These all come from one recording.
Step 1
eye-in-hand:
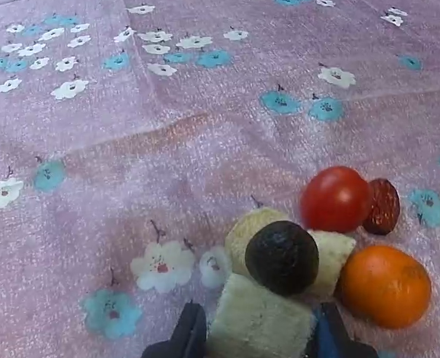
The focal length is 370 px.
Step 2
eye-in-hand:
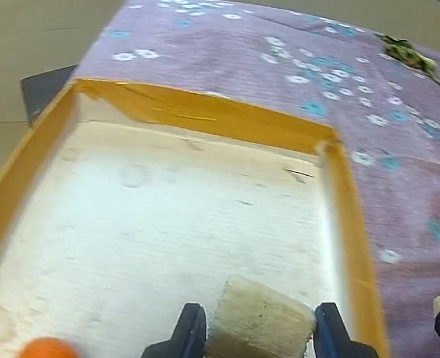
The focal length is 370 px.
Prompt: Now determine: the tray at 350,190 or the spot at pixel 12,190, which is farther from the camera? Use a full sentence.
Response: Comparing the tray at 350,190 with the spot at pixel 12,190, the object at greater depth is the tray at 350,190.

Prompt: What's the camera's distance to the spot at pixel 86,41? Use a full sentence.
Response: From the lens, the spot at pixel 86,41 is about 125.5 cm away.

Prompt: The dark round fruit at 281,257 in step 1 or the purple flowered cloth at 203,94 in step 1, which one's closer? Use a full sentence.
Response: Of the purple flowered cloth at 203,94 in step 1 and the dark round fruit at 281,257 in step 1, nearest the camera position is the dark round fruit.

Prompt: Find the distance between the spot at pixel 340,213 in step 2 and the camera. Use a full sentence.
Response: The estimated depth of the spot at pixel 340,213 in step 2 from the camera is 25.5 cm.

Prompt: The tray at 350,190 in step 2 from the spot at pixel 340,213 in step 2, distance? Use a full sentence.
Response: The vector from the tray at 350,190 in step 2 to the spot at pixel 340,213 in step 2 has a length of 1.9 cm.

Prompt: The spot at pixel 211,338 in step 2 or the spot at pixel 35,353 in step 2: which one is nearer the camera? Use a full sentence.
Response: From the camera's viewpoint, the closer of the spot at pixel 211,338 in step 2 and the spot at pixel 35,353 in step 2 is the spot at pixel 211,338 in step 2.

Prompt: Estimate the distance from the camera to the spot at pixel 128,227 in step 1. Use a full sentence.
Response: The picture puts the spot at pixel 128,227 in step 1 at a depth of 16.0 cm.

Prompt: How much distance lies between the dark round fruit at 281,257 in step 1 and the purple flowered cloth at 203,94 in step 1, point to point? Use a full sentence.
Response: The real-world distance between the dark round fruit at 281,257 in step 1 and the purple flowered cloth at 203,94 in step 1 is approximately 13.8 cm.

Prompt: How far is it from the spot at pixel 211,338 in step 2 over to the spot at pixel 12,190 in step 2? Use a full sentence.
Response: The spot at pixel 211,338 in step 2 and the spot at pixel 12,190 in step 2 sit about 17.3 cm from each other.

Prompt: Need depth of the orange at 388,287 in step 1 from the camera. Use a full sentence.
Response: The range from the camera to the orange at 388,287 in step 1 is 11.2 cm.

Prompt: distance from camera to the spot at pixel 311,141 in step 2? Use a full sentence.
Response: The range from the camera to the spot at pixel 311,141 in step 2 is 30.7 cm.

